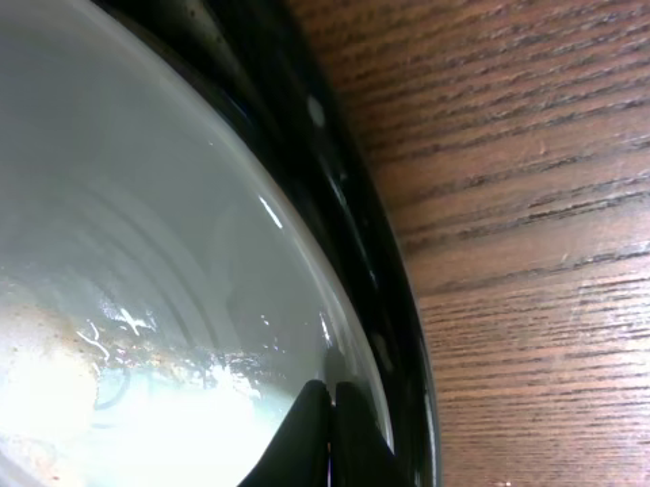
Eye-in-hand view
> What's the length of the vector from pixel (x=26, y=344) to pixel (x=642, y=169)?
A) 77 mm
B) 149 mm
B) 149 mm
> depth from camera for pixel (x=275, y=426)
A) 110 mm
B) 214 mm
A) 110 mm
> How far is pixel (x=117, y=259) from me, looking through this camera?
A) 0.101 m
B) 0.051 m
A) 0.101 m
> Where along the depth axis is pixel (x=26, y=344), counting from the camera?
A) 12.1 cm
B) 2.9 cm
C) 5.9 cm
A) 12.1 cm
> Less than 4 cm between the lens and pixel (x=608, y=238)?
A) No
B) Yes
A) No
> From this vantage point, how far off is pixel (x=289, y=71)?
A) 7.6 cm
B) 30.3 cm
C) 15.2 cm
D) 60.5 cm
A) 7.6 cm
